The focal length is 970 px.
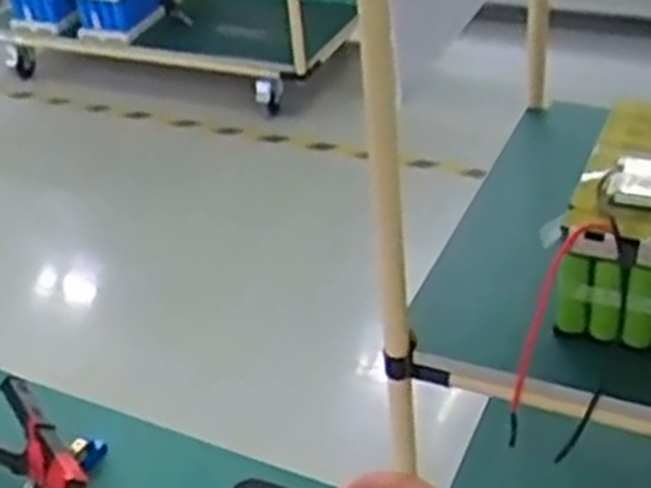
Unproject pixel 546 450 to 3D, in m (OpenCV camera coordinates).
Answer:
(0.243, 0.227, 1.063)

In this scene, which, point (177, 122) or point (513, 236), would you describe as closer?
point (513, 236)

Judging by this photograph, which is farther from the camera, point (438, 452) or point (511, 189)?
point (438, 452)

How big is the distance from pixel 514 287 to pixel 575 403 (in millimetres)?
278

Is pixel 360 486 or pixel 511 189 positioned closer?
pixel 360 486

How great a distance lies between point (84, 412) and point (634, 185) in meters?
0.61

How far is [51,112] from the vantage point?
112.33 inches

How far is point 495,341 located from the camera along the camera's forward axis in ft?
4.11

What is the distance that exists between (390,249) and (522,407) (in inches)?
8.94

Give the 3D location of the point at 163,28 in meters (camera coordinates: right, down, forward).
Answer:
(-0.479, -0.636, 2.883)

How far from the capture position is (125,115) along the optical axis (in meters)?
2.81

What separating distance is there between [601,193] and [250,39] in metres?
2.05

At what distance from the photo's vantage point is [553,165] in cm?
139.3

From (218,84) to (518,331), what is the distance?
6.041ft

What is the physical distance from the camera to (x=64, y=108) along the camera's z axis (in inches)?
112.60

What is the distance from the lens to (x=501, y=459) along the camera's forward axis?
110.1cm

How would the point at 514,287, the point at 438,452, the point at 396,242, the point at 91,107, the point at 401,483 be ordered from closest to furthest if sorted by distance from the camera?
the point at 401,483
the point at 396,242
the point at 514,287
the point at 438,452
the point at 91,107

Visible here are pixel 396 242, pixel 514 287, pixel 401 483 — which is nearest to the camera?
pixel 401 483

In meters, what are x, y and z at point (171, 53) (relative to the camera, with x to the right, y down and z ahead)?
(-0.449, -0.554, 2.841)

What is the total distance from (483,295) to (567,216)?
30.1 centimetres

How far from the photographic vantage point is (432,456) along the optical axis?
6.506ft

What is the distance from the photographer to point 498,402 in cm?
104.3

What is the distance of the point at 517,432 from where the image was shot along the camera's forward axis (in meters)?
1.06
